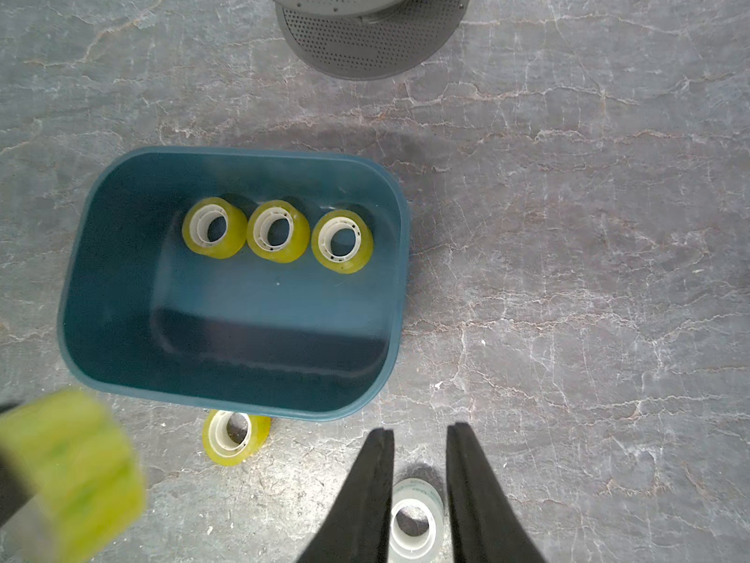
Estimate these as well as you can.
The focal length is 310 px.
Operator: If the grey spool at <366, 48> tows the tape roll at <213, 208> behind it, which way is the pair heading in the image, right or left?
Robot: Right
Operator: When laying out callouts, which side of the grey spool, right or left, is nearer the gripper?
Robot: Right
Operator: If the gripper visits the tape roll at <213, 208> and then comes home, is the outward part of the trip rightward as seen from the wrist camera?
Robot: No
